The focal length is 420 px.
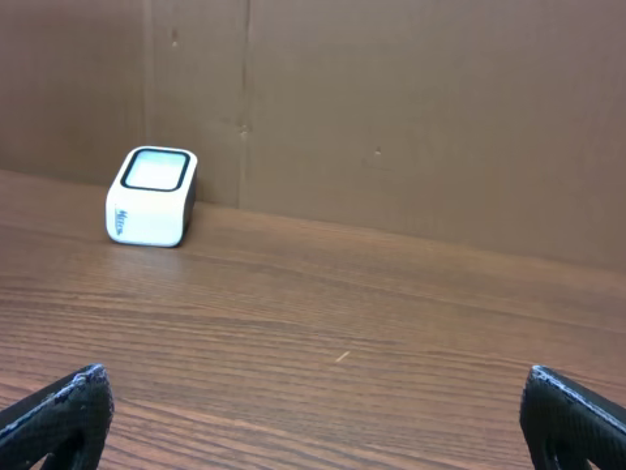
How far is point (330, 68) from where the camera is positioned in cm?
55.5

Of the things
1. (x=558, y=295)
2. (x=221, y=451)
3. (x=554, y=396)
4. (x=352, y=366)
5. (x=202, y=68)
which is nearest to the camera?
(x=554, y=396)

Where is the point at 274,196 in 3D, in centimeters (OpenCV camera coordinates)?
(-5.8, -5.8, 64.0)

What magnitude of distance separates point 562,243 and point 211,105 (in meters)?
0.55

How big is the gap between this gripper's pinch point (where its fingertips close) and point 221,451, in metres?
0.22

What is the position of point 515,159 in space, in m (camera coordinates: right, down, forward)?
(0.277, -0.102, 0.574)

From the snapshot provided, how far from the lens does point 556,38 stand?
508 mm

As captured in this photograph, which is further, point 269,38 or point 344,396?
point 269,38

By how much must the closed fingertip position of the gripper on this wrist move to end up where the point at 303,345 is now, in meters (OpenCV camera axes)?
(-0.009, 0.066, 0.291)

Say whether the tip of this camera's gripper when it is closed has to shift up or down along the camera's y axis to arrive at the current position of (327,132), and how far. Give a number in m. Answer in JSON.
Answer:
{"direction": "up", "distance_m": 0.177}

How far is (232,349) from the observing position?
0.37 m

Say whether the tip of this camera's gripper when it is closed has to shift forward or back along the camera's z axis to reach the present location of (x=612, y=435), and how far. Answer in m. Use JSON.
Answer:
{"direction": "back", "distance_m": 0.028}

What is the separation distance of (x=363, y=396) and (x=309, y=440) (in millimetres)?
63

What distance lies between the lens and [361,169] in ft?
1.99

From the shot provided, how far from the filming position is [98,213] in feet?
1.89

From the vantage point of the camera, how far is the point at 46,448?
0.240 feet

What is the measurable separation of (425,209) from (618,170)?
25.8cm

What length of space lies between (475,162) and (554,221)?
0.15 metres

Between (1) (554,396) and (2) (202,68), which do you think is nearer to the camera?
(1) (554,396)

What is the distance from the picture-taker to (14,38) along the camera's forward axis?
59.1cm

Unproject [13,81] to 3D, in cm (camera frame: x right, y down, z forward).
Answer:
(-44.0, -22.6, 61.7)

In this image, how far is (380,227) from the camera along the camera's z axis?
0.64 metres

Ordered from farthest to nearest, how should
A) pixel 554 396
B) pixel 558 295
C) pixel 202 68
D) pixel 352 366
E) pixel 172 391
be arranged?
pixel 202 68, pixel 558 295, pixel 352 366, pixel 172 391, pixel 554 396

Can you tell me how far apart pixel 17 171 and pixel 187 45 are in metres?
0.36

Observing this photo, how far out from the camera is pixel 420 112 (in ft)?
1.85

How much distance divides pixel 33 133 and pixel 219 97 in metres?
0.31

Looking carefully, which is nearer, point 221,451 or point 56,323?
point 221,451
